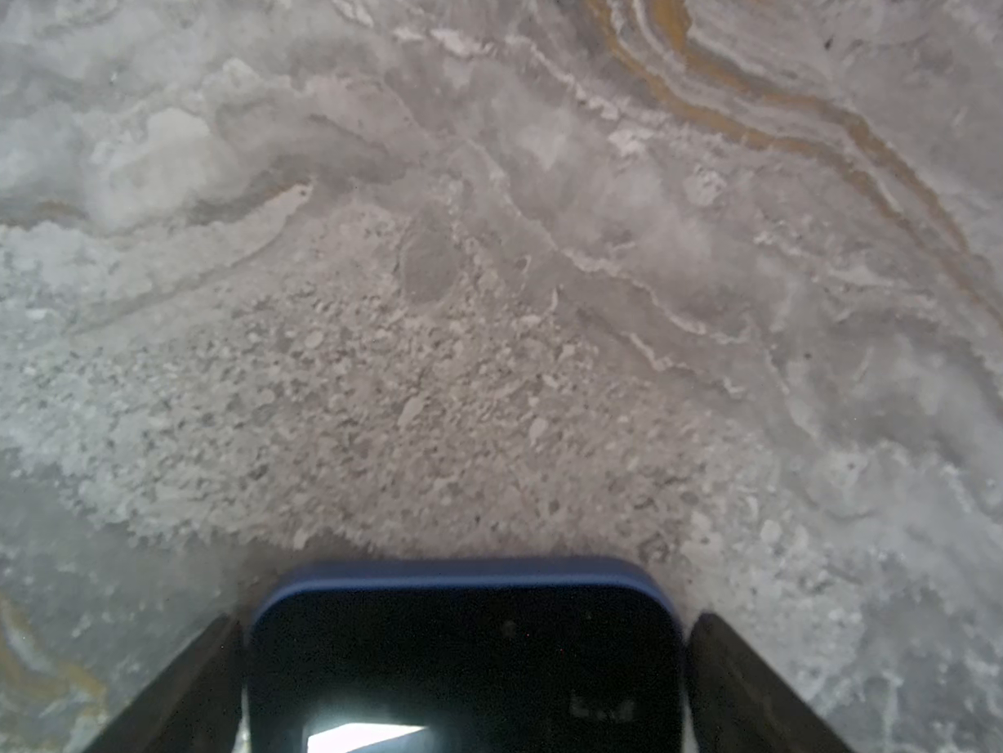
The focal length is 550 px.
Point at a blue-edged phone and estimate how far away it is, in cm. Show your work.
Position in the image: (466, 696)
Opposite edges: (247, 696), (680, 696)
Size in the image = 680 - 247 = 433 px
True size ≈ 7.0 cm
Depth = focal length * true size / size in the image = 550 * 7.0 / 433 = 8.9 cm
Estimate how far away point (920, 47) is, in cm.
9.4
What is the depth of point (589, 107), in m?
0.09
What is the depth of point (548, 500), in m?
0.10
